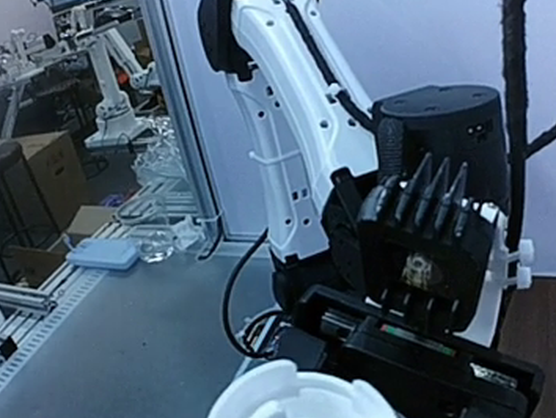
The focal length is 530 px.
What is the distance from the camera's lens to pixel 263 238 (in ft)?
2.576

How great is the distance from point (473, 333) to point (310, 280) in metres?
0.340

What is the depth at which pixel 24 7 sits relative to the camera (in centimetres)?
340.2

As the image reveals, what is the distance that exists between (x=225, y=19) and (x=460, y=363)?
1.084 feet

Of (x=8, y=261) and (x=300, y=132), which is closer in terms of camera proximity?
(x=300, y=132)

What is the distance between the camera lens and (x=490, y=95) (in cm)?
23.0

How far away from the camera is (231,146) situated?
79.5cm

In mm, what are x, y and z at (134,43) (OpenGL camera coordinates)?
(-371, 425, -1296)

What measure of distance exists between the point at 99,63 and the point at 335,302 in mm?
1301

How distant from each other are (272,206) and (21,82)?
138.57 inches

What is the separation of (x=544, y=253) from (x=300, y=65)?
0.510 metres

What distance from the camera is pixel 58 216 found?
103.19 inches

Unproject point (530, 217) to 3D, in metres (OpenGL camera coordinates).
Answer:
(0.340, -0.009, -0.665)

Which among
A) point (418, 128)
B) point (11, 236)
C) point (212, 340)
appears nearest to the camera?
point (418, 128)

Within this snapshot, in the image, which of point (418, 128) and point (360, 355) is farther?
point (418, 128)

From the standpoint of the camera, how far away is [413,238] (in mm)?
131

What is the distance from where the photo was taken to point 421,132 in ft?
0.729

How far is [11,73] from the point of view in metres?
3.350

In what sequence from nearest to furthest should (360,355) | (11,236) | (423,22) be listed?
1. (360,355)
2. (423,22)
3. (11,236)

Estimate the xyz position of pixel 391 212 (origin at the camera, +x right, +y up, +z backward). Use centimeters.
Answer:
(2.9, -0.1, -13.4)

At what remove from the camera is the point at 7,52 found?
3.307m

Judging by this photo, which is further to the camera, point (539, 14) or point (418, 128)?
point (539, 14)

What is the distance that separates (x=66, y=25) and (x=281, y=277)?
3721 millimetres
